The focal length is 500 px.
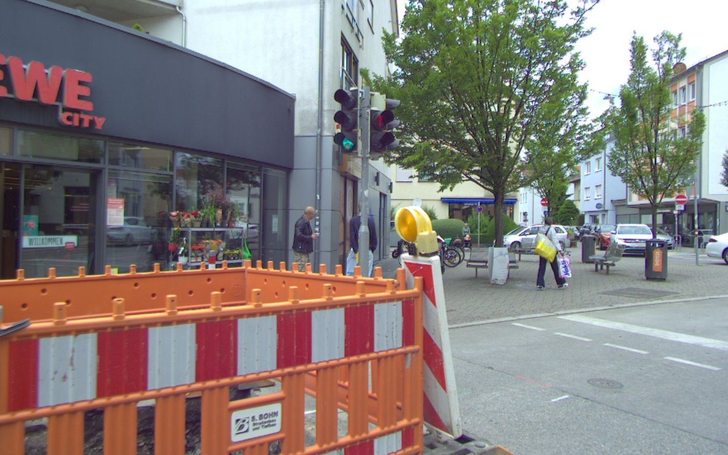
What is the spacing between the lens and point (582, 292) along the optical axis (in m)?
10.3

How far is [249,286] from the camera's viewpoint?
14.7 feet

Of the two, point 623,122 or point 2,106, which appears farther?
point 623,122

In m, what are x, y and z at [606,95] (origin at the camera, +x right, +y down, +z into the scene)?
(7.30, -3.86, 15.80)

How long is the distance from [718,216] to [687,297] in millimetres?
30296

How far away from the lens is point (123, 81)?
25.6ft

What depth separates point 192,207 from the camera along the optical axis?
8.55 m

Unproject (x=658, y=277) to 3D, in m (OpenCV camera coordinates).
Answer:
(7.32, 1.20, 13.30)

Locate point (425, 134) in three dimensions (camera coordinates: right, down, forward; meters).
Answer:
(1.41, -2.11, 11.95)

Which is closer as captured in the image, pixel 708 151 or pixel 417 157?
pixel 417 157

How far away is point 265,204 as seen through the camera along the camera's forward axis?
1257 cm

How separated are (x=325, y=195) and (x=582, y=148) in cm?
643

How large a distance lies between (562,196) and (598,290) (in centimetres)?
7350

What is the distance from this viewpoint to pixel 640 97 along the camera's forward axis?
16.3 metres

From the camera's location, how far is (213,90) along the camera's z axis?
30.9ft

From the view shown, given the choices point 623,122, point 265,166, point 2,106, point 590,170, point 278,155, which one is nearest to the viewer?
point 2,106

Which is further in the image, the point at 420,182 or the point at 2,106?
the point at 420,182

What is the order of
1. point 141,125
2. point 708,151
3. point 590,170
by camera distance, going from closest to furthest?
point 141,125 → point 708,151 → point 590,170

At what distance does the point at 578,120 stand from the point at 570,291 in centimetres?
515

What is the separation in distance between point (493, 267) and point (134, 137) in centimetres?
846

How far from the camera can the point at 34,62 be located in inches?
259

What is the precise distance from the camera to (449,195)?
3800 cm

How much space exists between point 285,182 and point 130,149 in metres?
3.68
